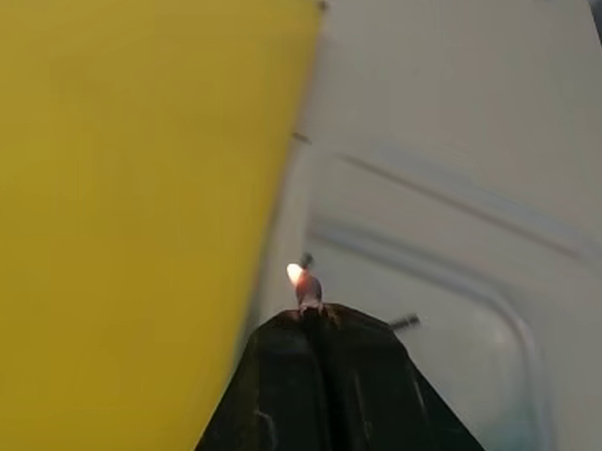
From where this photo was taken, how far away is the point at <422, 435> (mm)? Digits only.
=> 66
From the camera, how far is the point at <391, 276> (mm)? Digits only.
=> 280
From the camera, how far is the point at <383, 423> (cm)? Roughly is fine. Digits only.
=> 7
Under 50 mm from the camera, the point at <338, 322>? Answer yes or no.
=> no
